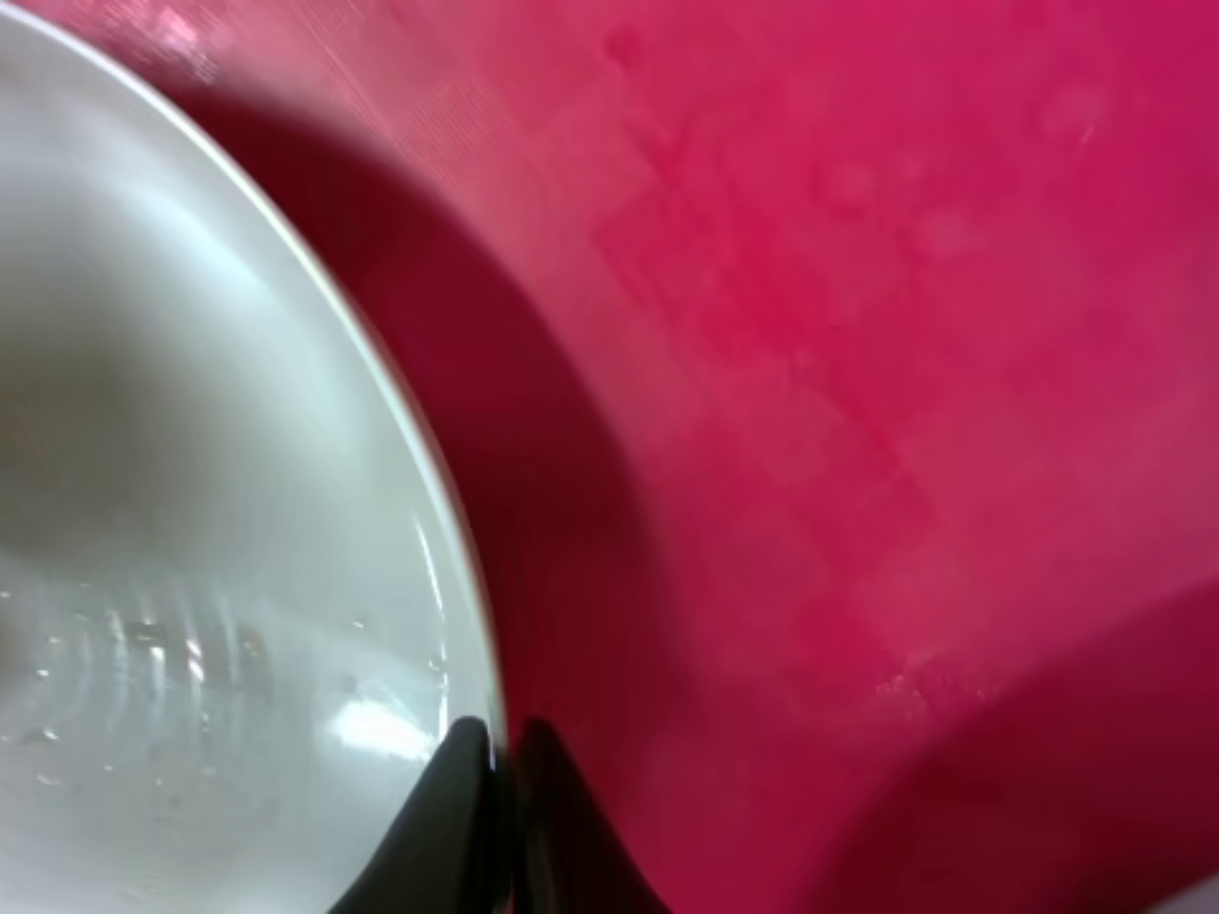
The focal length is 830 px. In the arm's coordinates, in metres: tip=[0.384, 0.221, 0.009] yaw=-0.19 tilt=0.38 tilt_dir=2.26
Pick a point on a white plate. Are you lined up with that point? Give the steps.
White plate: at (181, 618)
Spot straight below the gripper: (537, 694)
Offset right in the image ~ -0.052 m
Offset up in the image ~ 0.006 m
Image right, in the arm's axes = (cos(yaw), sin(yaw)) = (cos(-0.19), sin(-0.19)) = (0.982, -0.189)
Image up, in the arm's axes = (-sin(yaw), cos(yaw)) = (0.189, 0.982)
Move = offset right * image right + offset up * image up = -0.052 * (0.982, -0.189) + 0.006 * (0.189, 0.982) = (-0.050, 0.016) m
Target = tip + move = (0.384, 0.221) + (-0.050, 0.016) = (0.334, 0.237) m
Distance to move = sqrt((-0.050)**2 + 0.016**2) = 0.052 m
Lined up (within 0.02 m)? 0.052 >= 0.02, so no
